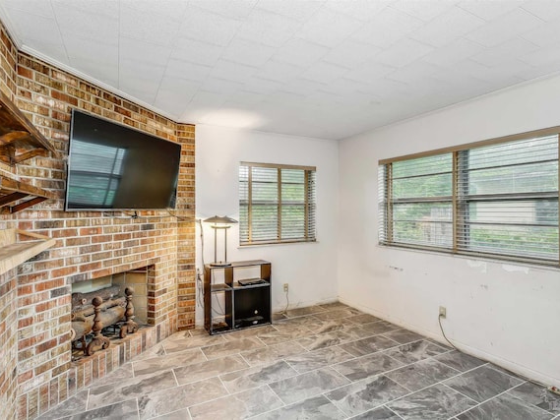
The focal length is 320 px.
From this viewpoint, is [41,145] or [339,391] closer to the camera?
[41,145]

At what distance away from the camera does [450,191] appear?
341 centimetres

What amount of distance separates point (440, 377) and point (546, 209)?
1666mm

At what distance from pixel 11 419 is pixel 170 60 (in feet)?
8.33

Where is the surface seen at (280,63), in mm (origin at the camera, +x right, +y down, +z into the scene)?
(-1, -1083, 2371)

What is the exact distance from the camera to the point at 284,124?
399cm

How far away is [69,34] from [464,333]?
13.4 feet

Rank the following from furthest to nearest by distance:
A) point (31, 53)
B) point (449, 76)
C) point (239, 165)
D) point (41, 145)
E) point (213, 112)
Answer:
point (239, 165) → point (213, 112) → point (449, 76) → point (31, 53) → point (41, 145)

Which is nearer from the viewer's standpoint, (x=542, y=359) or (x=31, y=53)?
(x=31, y=53)

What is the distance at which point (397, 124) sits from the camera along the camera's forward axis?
3.92 meters

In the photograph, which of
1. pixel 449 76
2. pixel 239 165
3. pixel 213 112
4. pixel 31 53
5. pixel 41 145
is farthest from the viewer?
pixel 239 165

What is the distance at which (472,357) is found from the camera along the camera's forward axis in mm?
3074

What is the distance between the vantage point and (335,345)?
3.36 m

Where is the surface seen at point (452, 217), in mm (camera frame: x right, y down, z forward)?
(1816, 83, 3384)

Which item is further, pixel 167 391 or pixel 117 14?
pixel 167 391

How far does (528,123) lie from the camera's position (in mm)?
2722

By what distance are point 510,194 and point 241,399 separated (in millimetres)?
2879

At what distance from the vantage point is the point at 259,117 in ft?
12.1

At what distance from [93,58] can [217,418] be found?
8.71ft

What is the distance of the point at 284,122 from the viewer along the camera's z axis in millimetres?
3904

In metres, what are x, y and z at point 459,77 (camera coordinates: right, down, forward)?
(1.45, -1.08, 2.60)

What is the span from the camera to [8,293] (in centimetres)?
196

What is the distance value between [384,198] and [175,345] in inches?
120
